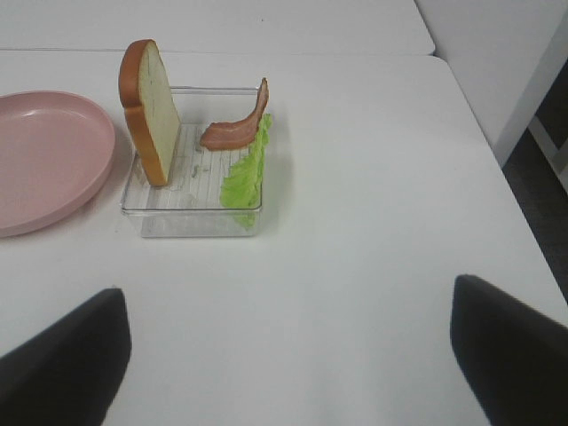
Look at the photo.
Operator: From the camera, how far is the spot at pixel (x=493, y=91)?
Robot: ~22 in.
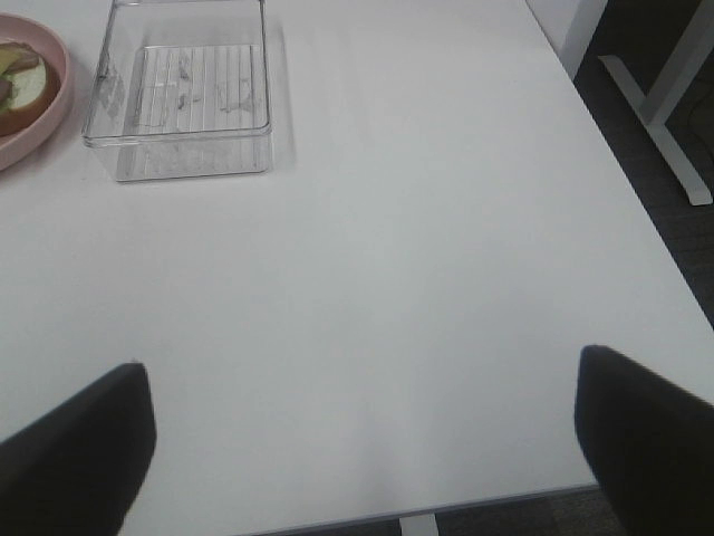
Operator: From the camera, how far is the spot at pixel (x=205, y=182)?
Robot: ~17 in.
